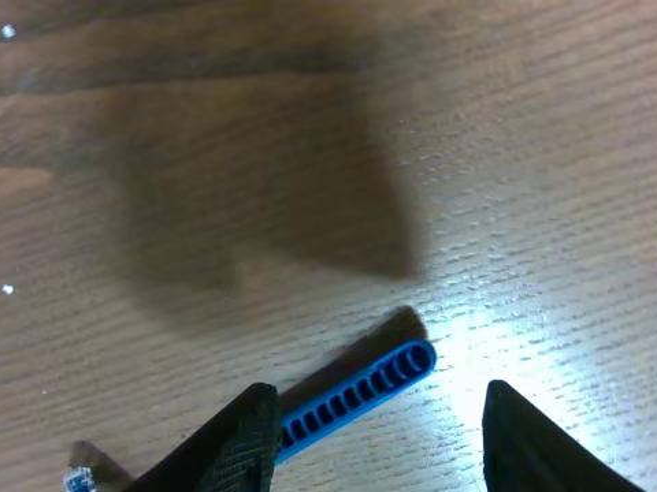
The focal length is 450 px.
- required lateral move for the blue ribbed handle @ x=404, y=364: Right.
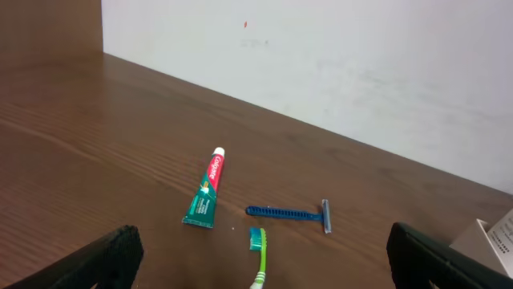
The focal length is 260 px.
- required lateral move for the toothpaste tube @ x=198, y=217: Left.
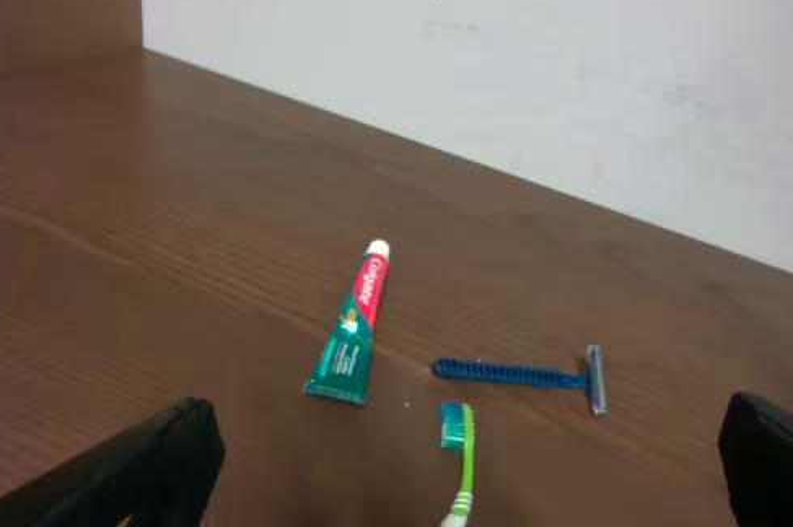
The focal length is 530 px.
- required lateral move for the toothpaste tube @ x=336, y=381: Left.
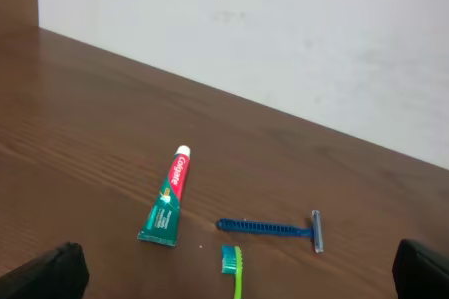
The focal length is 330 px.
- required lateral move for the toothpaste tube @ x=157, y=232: Left.
